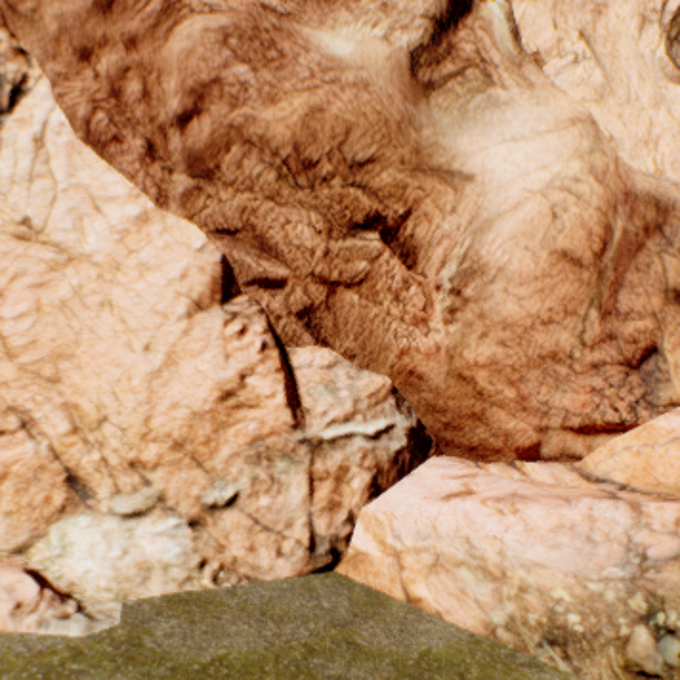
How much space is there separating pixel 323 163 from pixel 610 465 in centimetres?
849

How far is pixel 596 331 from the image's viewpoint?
1245cm

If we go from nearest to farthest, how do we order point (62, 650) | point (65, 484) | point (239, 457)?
point (62, 650) < point (65, 484) < point (239, 457)

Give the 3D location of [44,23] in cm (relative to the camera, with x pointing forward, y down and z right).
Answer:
(1371, -624, -599)

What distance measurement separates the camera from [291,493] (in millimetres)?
10488

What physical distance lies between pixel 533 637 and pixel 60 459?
7.98 meters

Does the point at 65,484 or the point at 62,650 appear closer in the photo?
the point at 62,650

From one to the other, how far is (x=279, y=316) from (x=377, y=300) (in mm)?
2076

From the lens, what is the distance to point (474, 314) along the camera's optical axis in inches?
486

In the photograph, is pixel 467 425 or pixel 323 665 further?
pixel 467 425

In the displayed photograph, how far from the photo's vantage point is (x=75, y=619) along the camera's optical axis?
7.44m

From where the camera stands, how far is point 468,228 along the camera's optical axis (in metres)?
12.5

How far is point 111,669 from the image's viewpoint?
6726mm

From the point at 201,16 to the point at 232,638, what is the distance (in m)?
11.2

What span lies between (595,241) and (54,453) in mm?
10642

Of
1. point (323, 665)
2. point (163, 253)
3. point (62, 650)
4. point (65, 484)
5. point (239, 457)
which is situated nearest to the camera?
point (62, 650)

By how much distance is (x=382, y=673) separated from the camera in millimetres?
7666

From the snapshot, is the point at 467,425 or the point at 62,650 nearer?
the point at 62,650

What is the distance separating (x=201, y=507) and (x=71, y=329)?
407 cm

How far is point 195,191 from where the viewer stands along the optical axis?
12.9 m

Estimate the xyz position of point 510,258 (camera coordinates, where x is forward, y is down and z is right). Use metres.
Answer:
(12.26, -1.47, 3.31)

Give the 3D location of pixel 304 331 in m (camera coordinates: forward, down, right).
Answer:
(13.02, -0.09, -0.74)

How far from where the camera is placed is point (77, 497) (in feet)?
31.1
